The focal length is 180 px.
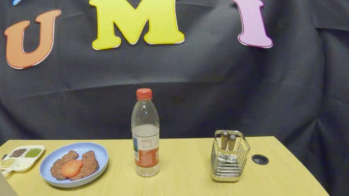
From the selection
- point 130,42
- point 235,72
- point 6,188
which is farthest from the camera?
point 235,72

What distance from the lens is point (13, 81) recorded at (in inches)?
22.82

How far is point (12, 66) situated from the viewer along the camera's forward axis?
0.567 m

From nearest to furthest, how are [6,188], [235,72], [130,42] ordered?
[6,188] < [130,42] < [235,72]

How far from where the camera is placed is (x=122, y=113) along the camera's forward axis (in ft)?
2.315

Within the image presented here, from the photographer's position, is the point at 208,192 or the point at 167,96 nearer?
the point at 208,192

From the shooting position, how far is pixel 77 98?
2.180 feet

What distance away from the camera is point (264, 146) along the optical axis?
0.558 m

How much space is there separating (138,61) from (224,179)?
0.554m

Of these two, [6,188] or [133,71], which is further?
[133,71]

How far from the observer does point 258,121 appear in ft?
2.561

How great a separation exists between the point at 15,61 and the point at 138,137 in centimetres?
75.5

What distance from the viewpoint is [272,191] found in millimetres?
323

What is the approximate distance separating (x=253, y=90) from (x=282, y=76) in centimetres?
18.6

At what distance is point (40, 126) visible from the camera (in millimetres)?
648

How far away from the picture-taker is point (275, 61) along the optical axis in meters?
0.717

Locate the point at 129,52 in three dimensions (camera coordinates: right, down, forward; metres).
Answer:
(-0.167, -0.214, 0.670)

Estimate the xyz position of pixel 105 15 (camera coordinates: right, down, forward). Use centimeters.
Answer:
(-25.6, -41.2, 62.5)

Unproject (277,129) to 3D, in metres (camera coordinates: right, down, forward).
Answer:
(0.523, 0.142, 0.782)

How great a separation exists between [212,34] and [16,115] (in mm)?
978

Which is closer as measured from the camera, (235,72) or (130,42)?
(130,42)

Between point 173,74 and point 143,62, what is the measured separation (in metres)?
0.127

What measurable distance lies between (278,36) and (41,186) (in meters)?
1.109
